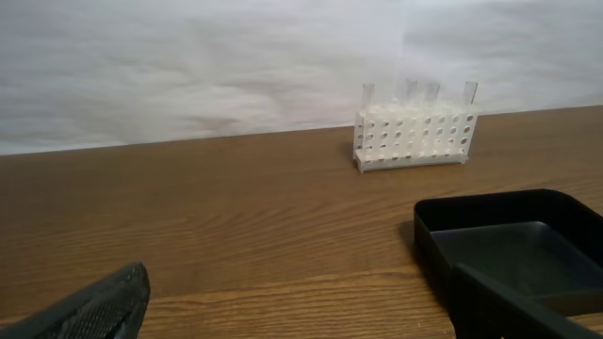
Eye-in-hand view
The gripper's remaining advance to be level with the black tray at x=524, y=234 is 22.3 centimetres.
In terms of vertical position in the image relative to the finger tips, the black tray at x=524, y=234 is further up.
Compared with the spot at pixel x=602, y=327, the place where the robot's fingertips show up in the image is higher.
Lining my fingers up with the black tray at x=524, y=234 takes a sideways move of 25.0 centimetres to the right.
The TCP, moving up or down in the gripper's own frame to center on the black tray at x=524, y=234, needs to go 14.7 centimetres down.
